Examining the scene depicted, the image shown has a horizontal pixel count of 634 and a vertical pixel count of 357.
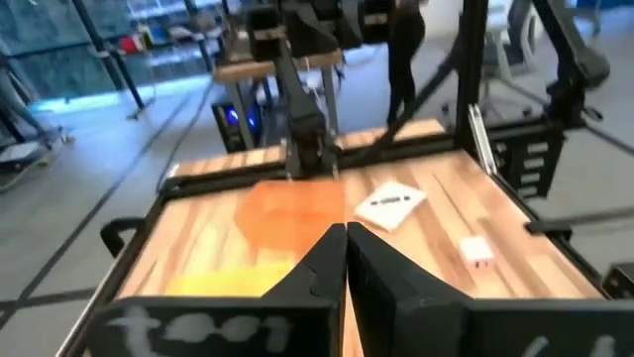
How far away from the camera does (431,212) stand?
60.8cm

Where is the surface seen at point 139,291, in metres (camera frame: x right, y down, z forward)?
(-0.316, 0.191, 0.557)

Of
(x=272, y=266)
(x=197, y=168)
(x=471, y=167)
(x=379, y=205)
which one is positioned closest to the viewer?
(x=272, y=266)

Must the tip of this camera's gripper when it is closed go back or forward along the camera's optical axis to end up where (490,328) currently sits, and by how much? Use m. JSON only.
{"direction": "back", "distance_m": 0.074}

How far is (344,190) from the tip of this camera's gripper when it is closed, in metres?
0.556

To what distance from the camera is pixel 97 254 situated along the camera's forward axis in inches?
81.13

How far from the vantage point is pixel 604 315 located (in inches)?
1.38

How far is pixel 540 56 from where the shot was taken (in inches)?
136.81

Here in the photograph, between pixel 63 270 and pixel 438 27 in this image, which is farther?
pixel 438 27

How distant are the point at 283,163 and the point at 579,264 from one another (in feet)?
2.010

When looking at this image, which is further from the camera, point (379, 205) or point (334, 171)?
point (334, 171)

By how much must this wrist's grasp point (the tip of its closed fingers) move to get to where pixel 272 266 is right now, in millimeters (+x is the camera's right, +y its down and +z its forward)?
(-81, 109, 379)

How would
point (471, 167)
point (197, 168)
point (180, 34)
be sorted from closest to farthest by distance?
1. point (471, 167)
2. point (197, 168)
3. point (180, 34)

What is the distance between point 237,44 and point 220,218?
2052 mm

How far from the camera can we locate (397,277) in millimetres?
68

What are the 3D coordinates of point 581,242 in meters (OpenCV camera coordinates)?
(1.310, 0.304, 1.588)

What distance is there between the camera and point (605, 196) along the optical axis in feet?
5.940

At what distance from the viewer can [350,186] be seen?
721 mm

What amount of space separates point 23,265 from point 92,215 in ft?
1.683

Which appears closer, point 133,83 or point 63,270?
point 63,270

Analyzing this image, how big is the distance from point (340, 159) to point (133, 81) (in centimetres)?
476.2

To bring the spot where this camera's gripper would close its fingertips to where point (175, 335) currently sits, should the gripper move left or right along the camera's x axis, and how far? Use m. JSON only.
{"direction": "left", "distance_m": 0.026}

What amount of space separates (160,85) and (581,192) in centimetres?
507.8

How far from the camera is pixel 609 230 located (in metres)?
1.621

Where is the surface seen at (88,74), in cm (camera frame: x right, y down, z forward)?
(-328.1, -151.8, 451.4)

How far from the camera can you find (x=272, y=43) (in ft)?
1.278

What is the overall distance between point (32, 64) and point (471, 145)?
19.068 ft
